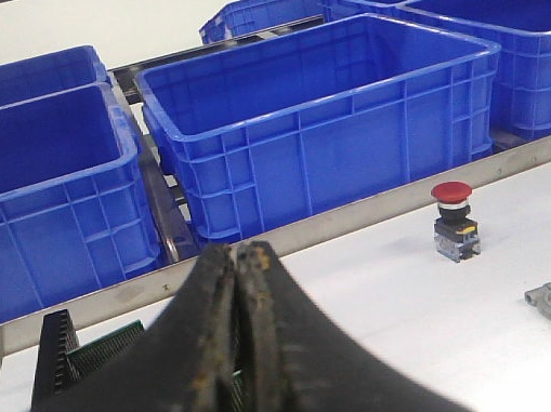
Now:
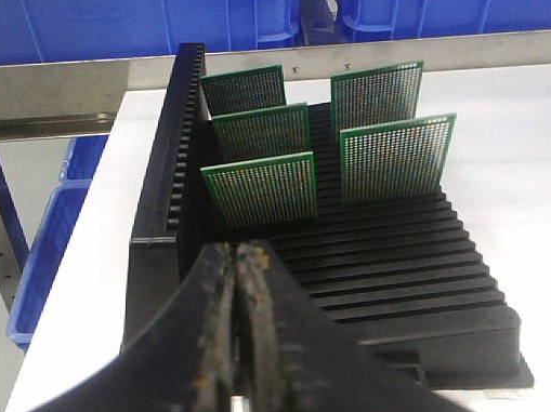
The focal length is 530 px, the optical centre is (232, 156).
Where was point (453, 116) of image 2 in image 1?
hidden
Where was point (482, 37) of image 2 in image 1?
[313, 218]
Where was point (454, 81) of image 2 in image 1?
[303, 262]
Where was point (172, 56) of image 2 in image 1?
[43, 311]
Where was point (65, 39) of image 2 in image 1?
out of view
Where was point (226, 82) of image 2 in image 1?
[93, 349]
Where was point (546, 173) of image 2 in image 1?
[390, 342]
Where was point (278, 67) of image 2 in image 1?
[138, 321]
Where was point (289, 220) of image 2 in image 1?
out of view
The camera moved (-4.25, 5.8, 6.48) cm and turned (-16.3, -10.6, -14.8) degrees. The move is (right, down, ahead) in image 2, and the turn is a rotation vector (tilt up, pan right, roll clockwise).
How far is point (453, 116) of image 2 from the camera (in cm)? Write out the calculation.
Match in image 1: hidden, so can't triangulate
Depth by eye ≈ 28.2 cm
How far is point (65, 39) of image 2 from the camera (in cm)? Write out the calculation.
Match in image 1: out of view, so can't triangulate
Depth by eye ≈ 56.1 cm
